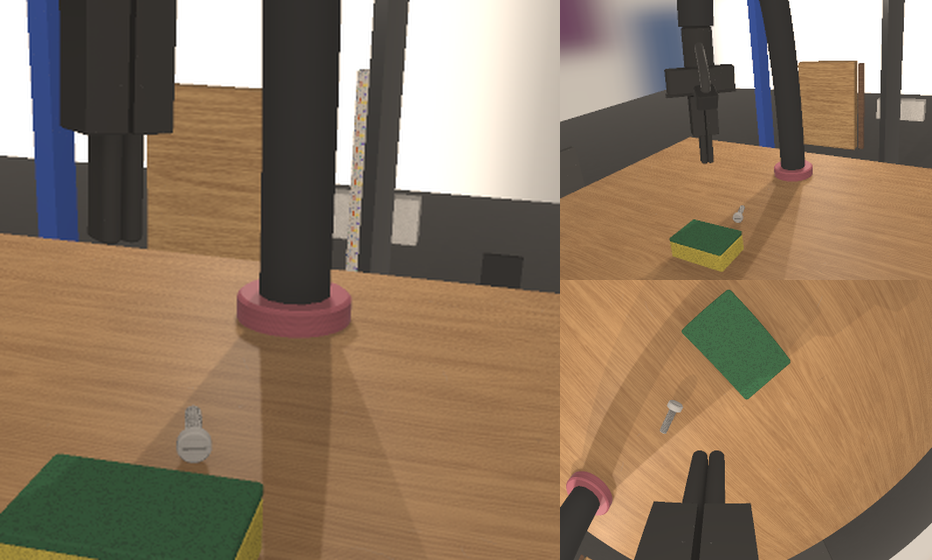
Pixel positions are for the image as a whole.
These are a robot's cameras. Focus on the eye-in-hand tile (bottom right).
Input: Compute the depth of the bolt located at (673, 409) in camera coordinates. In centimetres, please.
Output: Somewhere near 23.1 centimetres.
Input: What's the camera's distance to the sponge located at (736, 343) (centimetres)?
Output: I'd estimate 20.0 centimetres.
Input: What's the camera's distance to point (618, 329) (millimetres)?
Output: Close to 201 millimetres.
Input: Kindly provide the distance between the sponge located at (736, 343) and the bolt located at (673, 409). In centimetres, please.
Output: roughly 10.5 centimetres
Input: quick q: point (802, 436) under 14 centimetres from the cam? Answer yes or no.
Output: No.
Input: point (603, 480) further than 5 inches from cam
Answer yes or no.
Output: Yes.
